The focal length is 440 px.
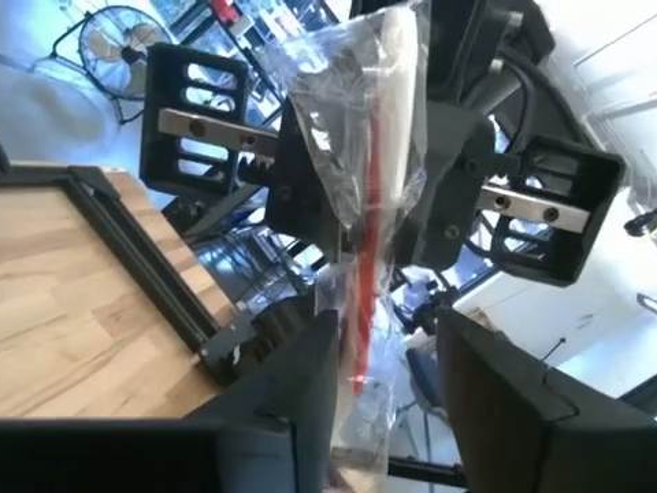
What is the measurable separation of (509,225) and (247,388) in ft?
0.495

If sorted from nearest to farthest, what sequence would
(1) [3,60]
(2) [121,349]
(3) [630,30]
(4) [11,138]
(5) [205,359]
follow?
(2) [121,349], (5) [205,359], (4) [11,138], (1) [3,60], (3) [630,30]

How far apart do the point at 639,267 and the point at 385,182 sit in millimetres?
4901

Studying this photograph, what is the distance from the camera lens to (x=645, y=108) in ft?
11.190

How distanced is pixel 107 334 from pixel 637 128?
4408 mm

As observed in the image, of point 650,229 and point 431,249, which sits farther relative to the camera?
point 650,229

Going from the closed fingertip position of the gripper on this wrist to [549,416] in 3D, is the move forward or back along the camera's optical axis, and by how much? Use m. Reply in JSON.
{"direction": "back", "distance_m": 0.052}

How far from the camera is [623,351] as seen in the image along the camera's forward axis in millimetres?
3758

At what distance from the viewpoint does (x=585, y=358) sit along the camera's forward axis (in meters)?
3.922

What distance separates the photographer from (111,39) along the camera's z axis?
301.3 centimetres

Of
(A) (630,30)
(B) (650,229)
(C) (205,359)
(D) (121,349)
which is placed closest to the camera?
(D) (121,349)

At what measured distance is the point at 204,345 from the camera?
650 mm

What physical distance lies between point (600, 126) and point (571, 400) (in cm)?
491.6

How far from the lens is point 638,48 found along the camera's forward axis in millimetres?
3099

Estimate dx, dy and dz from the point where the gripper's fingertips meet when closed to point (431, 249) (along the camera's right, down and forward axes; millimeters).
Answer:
(23, -19, 57)

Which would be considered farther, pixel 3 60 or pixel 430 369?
pixel 430 369

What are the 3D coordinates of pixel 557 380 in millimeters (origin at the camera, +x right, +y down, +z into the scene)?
(36, 21, 67)

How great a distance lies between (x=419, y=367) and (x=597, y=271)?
84.92 inches

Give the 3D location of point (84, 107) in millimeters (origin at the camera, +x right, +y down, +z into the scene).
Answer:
(-1439, -821, 2699)

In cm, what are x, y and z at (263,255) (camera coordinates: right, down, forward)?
(-41.2, 5.7, 288.3)

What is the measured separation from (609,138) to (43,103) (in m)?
4.504

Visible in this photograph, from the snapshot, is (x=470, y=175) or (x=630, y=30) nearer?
(x=470, y=175)

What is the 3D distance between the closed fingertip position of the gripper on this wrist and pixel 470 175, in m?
0.074

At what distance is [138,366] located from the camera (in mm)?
549

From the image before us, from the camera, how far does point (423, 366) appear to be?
3197mm

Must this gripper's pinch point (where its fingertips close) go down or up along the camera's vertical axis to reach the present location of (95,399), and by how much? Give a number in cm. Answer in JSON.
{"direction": "down", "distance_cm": 13.8}

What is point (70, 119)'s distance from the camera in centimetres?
250.5
